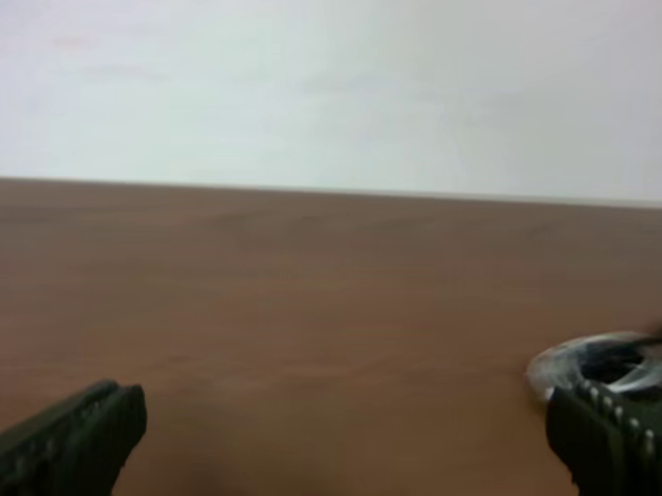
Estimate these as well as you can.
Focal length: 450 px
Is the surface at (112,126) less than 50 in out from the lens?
Yes.
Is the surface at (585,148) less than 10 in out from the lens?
No.
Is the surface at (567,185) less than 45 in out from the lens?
Yes.
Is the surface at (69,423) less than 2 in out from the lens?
No.
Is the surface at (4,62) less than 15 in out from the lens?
No.
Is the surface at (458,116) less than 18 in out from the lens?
No.
